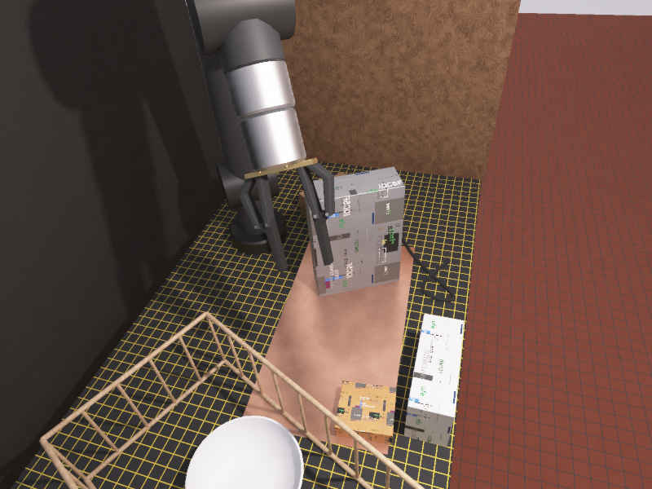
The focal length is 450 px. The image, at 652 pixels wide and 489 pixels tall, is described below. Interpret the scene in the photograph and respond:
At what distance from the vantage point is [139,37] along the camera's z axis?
91.8cm

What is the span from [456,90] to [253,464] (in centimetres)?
87.0

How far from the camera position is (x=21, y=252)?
738 mm

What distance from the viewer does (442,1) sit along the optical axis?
92.5 cm

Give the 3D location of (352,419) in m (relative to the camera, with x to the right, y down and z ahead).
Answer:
(0.038, 0.253, 0.659)

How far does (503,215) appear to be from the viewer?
87.56 inches

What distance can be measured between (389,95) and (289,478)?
2.794ft

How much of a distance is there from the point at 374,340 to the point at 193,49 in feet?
2.671

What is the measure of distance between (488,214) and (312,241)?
1673mm

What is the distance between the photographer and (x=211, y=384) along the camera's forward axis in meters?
0.748

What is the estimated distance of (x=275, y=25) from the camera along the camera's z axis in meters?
0.488

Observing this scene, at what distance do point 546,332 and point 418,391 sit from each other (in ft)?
4.318

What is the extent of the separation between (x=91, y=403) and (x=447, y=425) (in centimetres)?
46.7

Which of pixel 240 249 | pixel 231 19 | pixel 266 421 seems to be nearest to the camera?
pixel 231 19

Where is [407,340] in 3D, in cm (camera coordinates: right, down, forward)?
(14.1, 16.5, 78.6)

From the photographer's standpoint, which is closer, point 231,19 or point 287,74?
point 231,19

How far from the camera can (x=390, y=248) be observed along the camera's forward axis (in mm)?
822

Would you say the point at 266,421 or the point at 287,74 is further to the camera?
the point at 266,421

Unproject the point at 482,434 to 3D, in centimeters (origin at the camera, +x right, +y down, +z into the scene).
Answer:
(50.1, 60.8, 145.3)

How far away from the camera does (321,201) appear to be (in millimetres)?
718

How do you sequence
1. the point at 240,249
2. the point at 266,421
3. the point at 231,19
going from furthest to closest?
the point at 240,249 > the point at 266,421 > the point at 231,19

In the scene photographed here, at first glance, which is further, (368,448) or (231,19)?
(368,448)

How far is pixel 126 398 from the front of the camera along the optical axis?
0.633 metres
